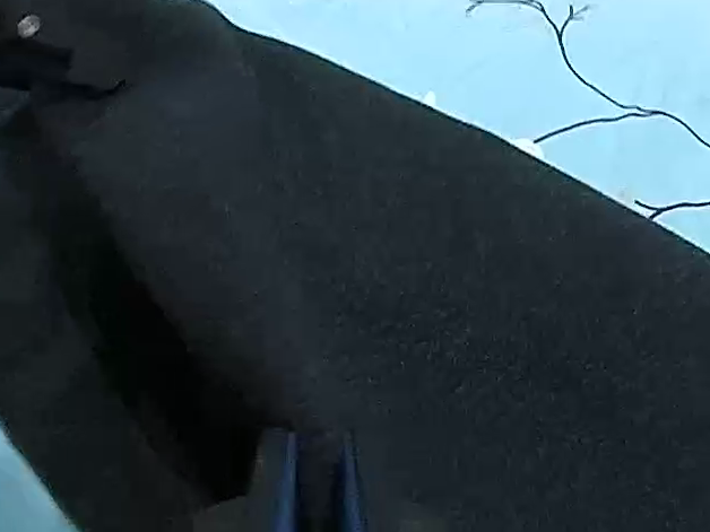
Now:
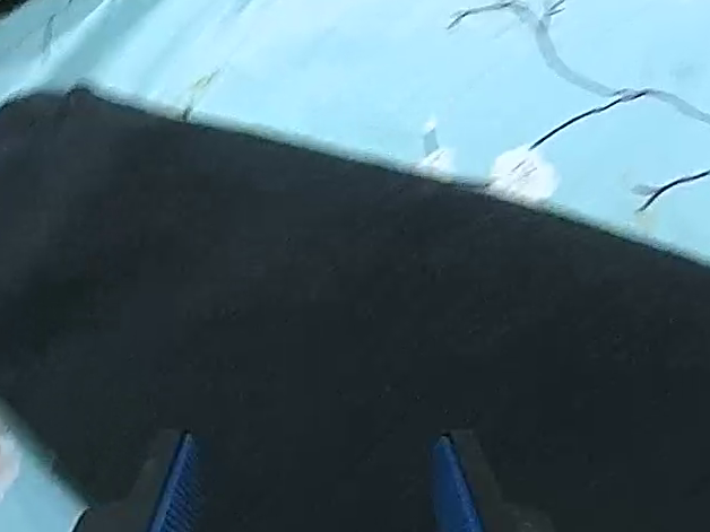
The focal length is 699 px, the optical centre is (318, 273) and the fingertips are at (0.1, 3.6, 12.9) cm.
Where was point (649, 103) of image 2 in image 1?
[661, 124]
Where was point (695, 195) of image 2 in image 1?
[699, 222]
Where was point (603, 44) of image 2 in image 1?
[622, 60]
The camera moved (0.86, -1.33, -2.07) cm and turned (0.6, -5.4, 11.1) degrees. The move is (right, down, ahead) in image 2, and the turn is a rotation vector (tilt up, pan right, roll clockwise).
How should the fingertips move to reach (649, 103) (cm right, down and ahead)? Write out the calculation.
In image 1: (661, 124)
Lens distortion: noticeable, but triangulation still works here
Without the rotation = (661, 124) rotated by (-0.6, 5.4, -11.1) degrees = (708, 51)
Disparity in x = 708 - 649 = 59 px
Pixels from centre = 708 - 318 = 390 px
Depth = (focal length × move right - pixels from centre × move ahead) / disparity = (699 × 0.86 - 390 × (-2.07)) / 59 = (601.14 - (-807.3)) / 59 = 1408.44 / 59 = 23.9 cm
Right of the camera ≈ 12.6 cm
Down from the camera ≈ -6.5 cm
Offset = (right, down, depth) - fingertips = (12.6, -6.5, 23.9) - (0.1, 3.6, 12.9) = (12.5, -10.1, 11.0) cm
Between the fingers? no
